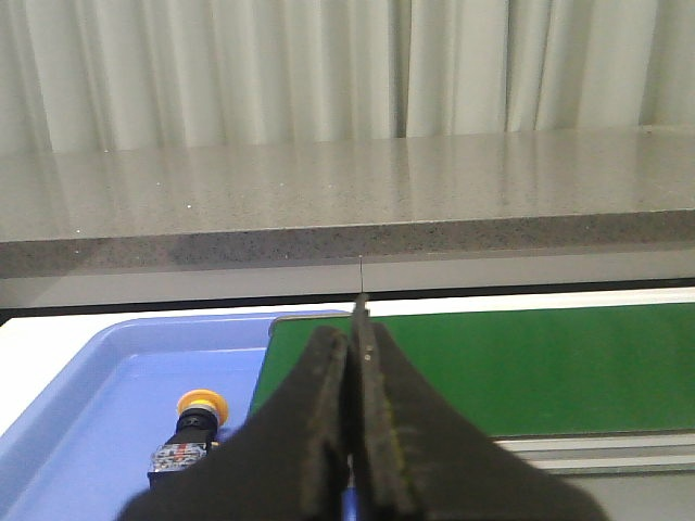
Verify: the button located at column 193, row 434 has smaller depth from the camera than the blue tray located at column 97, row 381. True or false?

true

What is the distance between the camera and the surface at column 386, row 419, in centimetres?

around 8 cm

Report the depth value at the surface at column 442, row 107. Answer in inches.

around 48 in

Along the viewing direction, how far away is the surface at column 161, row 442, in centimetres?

around 41 cm

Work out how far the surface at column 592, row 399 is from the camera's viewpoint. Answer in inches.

around 13 in

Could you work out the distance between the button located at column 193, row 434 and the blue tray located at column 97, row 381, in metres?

around 0.16 m

